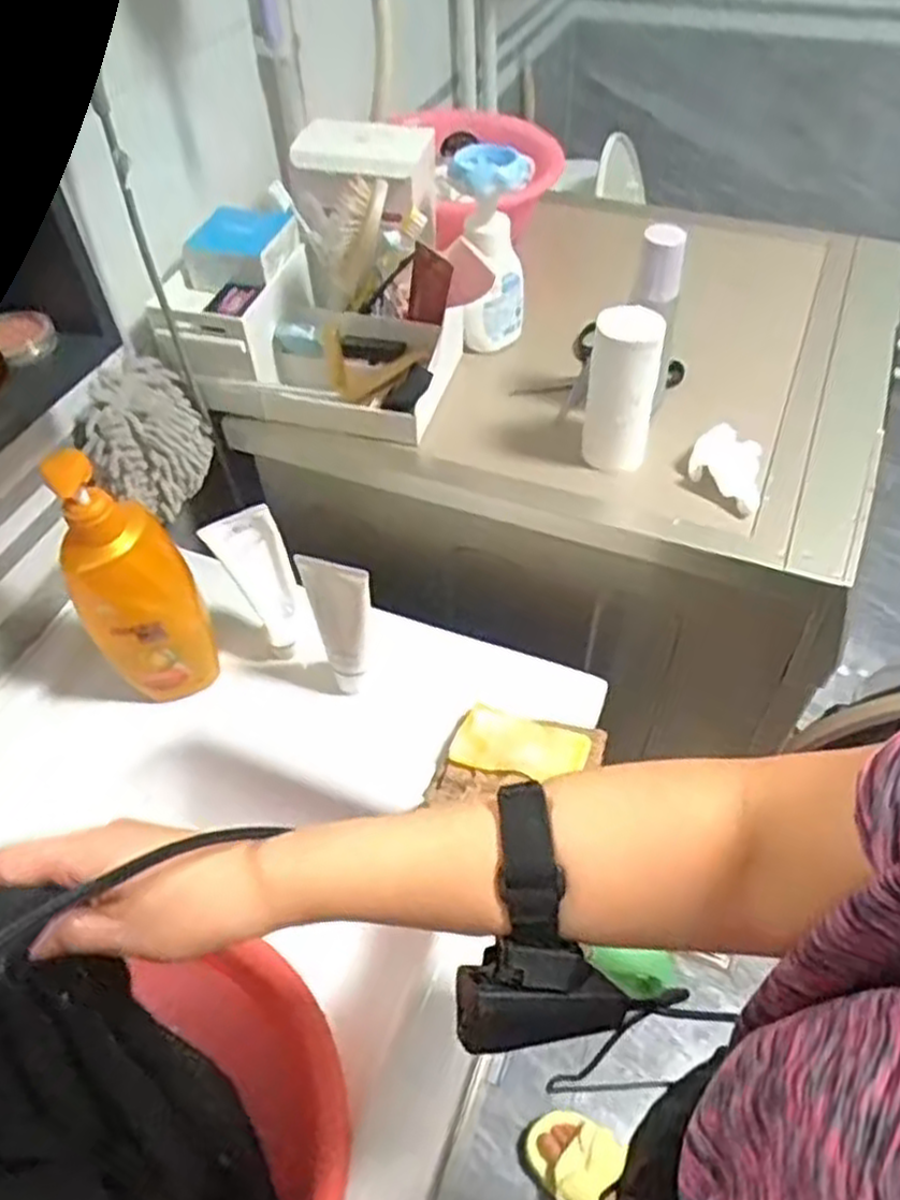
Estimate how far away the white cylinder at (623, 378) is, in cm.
65.9
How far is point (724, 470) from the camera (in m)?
0.664
